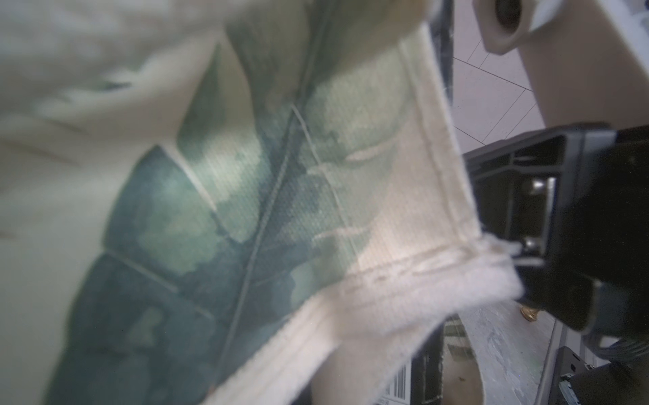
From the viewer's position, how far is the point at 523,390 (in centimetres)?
30.3

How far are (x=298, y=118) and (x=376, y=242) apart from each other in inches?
1.35

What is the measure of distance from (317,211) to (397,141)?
0.081 ft

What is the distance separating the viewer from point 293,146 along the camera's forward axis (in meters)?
0.06

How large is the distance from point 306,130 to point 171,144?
3.3cm

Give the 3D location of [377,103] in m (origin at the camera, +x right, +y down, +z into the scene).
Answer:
(0.014, -0.023, 0.051)

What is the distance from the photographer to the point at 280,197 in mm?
57

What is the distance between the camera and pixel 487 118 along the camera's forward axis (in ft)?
2.03

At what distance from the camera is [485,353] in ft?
1.08

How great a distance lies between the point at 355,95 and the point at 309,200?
0.083 ft

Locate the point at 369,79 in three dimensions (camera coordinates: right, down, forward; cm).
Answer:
(1.2, -2.7, 5.0)

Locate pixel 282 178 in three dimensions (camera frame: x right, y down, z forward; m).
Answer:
(-0.009, -0.007, 0.056)

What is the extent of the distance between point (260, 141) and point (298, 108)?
0.039ft

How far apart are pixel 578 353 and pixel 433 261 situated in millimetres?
550

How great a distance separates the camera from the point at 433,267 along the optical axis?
54 millimetres

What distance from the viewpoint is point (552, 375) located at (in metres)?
0.33

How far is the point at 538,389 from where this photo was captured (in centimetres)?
31.1

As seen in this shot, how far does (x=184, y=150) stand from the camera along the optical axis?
0.05 m
